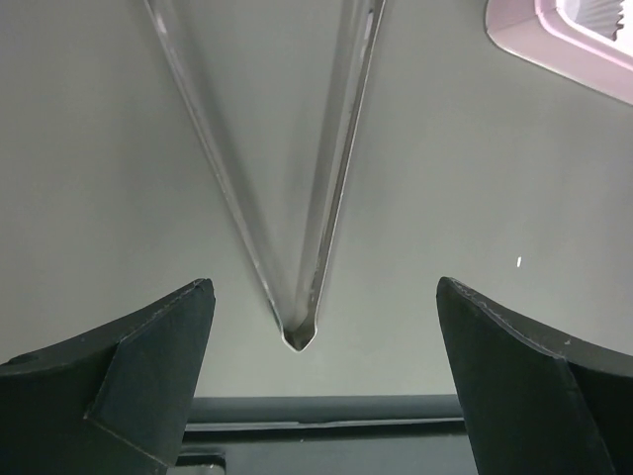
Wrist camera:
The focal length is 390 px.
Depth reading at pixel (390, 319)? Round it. 28 centimetres
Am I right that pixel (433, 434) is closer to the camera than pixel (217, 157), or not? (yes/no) no
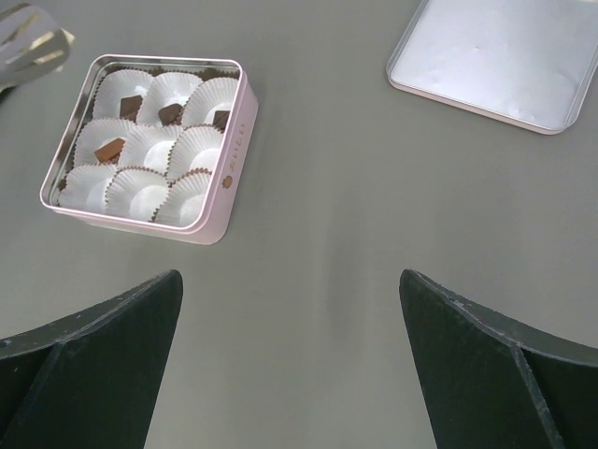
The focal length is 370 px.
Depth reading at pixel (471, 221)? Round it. 33 centimetres
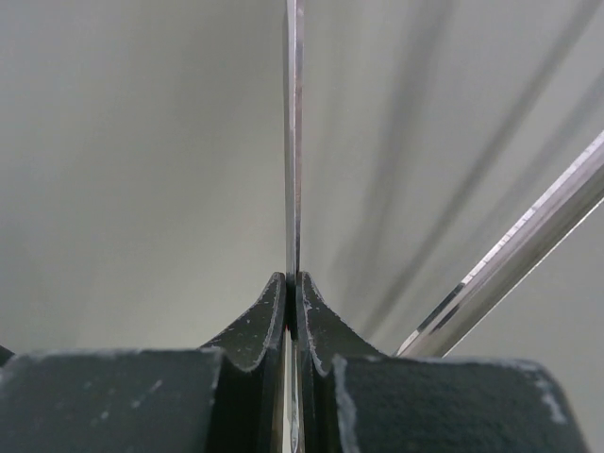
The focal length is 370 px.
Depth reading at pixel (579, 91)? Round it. 15 centimetres
